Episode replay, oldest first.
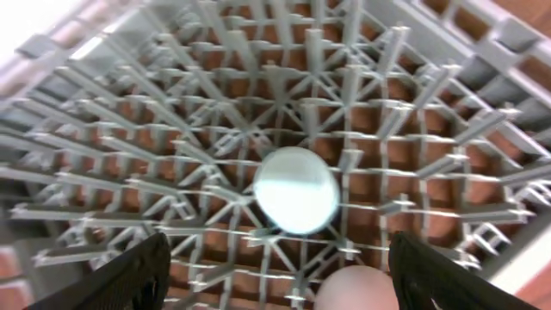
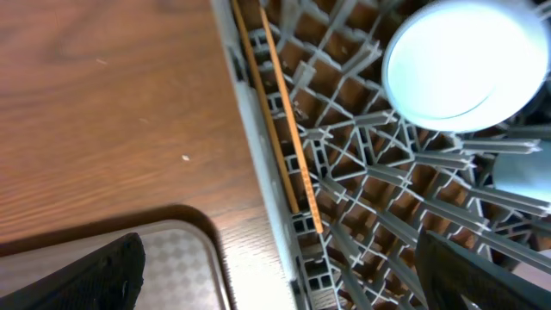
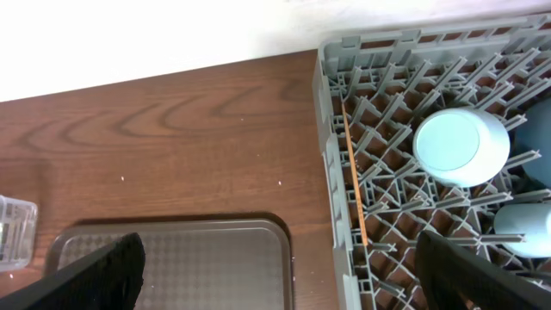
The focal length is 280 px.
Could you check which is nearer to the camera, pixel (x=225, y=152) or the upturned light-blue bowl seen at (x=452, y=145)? The upturned light-blue bowl seen at (x=452, y=145)
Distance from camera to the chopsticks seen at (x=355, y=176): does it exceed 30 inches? Nope
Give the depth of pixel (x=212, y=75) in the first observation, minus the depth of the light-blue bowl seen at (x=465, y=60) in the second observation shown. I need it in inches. 5.9 inches
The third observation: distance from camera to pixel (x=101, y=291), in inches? Around 3.0 inches
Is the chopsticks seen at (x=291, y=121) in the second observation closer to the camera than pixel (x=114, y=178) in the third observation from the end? Yep
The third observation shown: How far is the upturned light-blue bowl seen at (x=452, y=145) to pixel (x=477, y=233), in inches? Around 5.9 inches
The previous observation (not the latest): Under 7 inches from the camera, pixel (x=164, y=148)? Nope
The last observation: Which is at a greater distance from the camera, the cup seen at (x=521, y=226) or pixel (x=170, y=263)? Pixel (x=170, y=263)
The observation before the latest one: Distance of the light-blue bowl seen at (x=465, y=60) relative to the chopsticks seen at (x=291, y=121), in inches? Around 6.0 inches
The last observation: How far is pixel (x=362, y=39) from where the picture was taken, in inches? Around 17.6 inches
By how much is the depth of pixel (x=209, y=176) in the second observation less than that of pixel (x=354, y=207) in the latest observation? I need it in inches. 5.2 inches
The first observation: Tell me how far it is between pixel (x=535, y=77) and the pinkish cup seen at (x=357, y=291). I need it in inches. Around 9.3 inches
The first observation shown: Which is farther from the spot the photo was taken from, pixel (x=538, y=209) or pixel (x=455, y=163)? Pixel (x=538, y=209)
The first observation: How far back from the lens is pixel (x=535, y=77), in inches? Around 9.3 inches
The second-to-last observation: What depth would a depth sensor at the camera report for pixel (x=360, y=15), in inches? Around 11.7 inches
